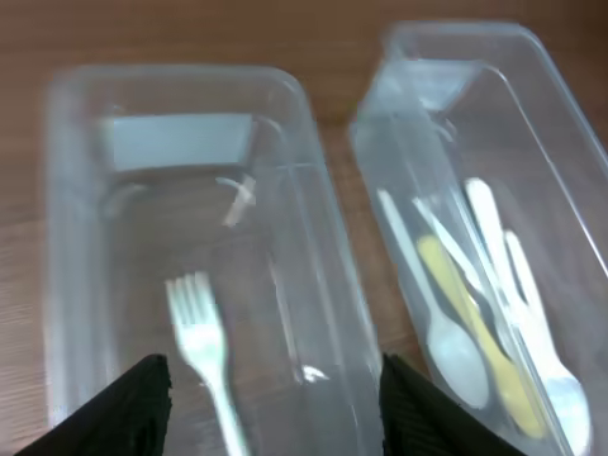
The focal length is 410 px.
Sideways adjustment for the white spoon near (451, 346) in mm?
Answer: right by 127 millimeters
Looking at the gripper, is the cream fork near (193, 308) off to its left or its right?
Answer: left
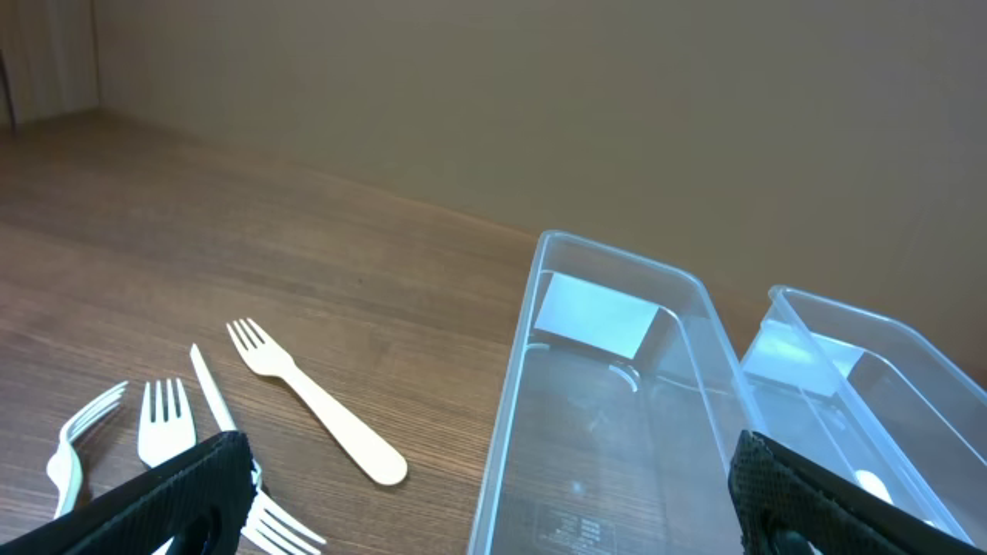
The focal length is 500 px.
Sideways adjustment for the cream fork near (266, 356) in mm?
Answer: left by 152 millimeters
